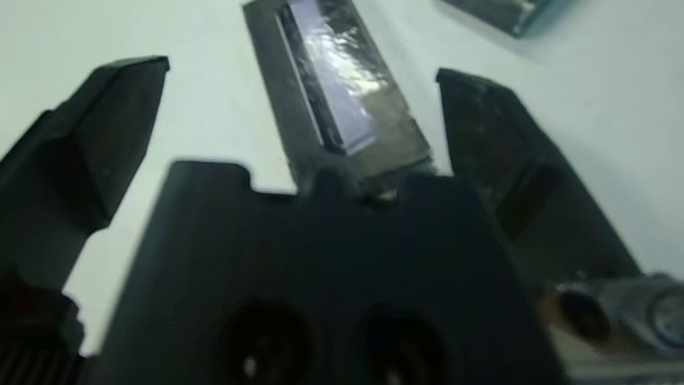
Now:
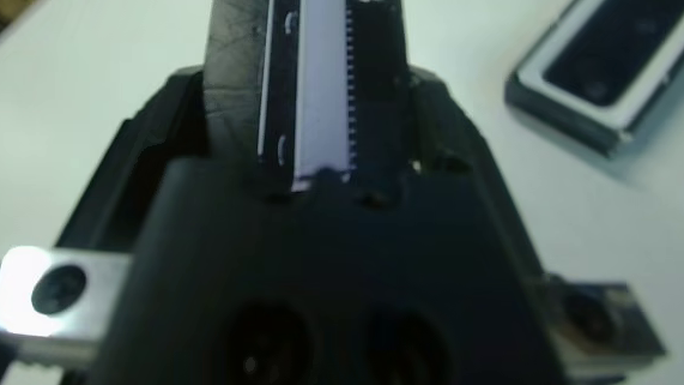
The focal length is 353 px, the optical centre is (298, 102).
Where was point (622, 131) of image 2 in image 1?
[526, 1]
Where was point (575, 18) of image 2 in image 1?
out of view
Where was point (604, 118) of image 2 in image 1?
out of view
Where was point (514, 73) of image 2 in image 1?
out of view
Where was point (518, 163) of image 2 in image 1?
[437, 47]
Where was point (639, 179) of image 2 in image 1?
[541, 54]
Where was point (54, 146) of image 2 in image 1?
out of view
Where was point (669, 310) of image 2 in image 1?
hidden
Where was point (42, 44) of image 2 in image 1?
out of view
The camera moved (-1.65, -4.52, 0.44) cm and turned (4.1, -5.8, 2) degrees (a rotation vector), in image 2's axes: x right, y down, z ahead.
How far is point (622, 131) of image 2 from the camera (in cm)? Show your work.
Same point in image 1: (526, 1)
Lens distortion: small
With the camera's turn undone = (526, 1) rotated by (-4.1, 5.8, -2) degrees = (572, 13)
Disparity in y = 13 - 131 = -118 px
Pixels from centre = 13 - 102 = -89 px
Depth = (focal length × move down - pixels from centre × move ahead) / disparity = (353 × (-4.52) - (-89) × 0.44) / (-118) = (-1595.56 - (-39.16)) / (-118) = -1556.4 / (-118) = 13.2 cm
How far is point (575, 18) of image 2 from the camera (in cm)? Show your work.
Same point in image 1: out of view, so can't triangulate
Depth ≈ 16.0 cm
